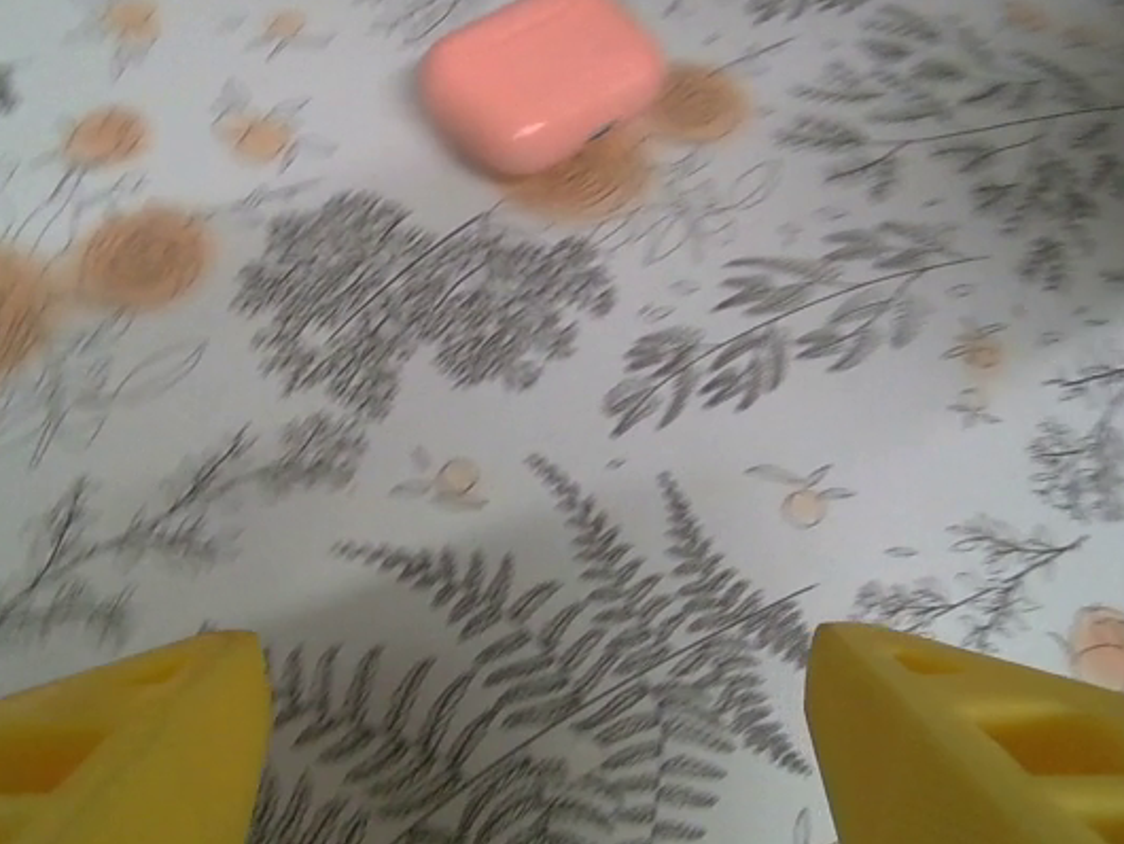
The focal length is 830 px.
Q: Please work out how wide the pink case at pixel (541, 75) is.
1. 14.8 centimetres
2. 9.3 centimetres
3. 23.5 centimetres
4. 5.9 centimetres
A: 4
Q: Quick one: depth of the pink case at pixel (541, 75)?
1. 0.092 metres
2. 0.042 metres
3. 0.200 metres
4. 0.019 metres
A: 3
